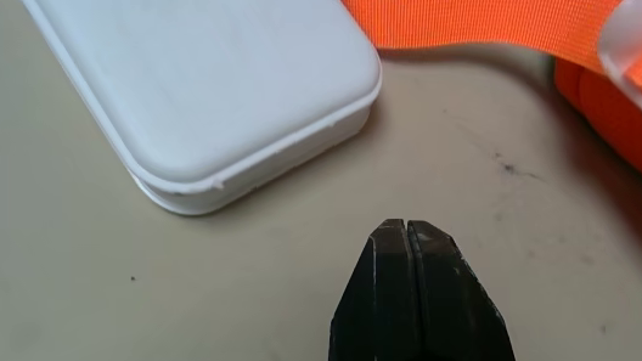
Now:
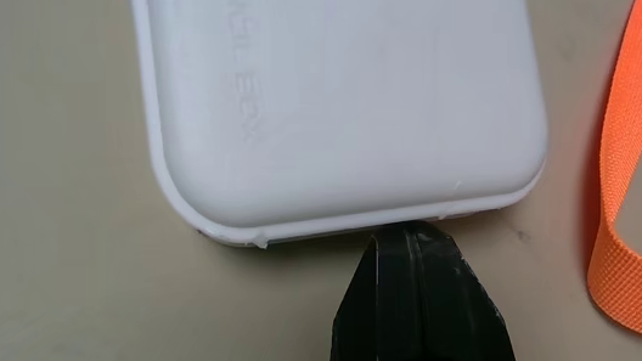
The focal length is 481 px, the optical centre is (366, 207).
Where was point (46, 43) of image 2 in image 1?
out of view
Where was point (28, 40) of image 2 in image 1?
out of view
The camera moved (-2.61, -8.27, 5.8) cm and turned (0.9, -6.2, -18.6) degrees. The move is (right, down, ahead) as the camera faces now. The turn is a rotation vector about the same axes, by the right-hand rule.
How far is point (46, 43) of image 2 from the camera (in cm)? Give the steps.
Match in image 1: out of view, so can't triangulate
Depth by eye ≈ 11.4 cm
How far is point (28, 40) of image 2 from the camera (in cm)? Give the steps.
Match in image 1: out of view, so can't triangulate
Depth by eye ≈ 11.4 cm
